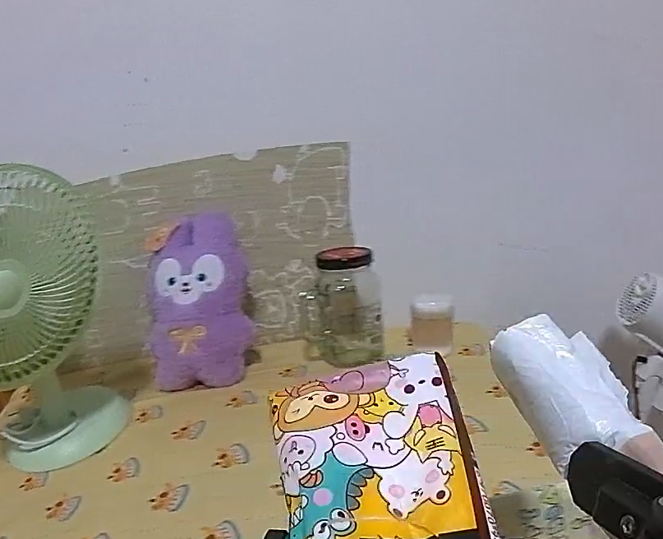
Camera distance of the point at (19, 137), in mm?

621 millimeters.

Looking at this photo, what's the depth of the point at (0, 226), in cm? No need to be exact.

40 centimeters.

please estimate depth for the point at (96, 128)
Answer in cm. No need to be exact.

64 centimeters.

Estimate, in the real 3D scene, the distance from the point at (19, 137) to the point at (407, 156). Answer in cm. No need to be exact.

56 centimeters.

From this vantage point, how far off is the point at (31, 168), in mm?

412 millimeters.

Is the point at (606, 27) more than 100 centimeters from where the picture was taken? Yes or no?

No.

